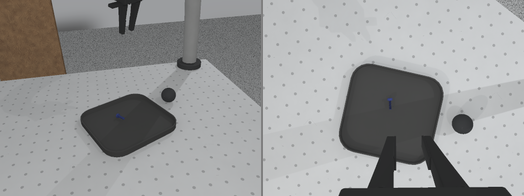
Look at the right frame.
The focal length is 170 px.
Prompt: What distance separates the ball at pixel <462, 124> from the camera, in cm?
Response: 33.6 centimetres

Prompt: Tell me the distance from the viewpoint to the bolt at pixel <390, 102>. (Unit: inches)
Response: 14.4 inches

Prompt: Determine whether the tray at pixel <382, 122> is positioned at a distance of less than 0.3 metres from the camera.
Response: no

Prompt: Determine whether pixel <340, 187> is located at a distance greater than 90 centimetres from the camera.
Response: no

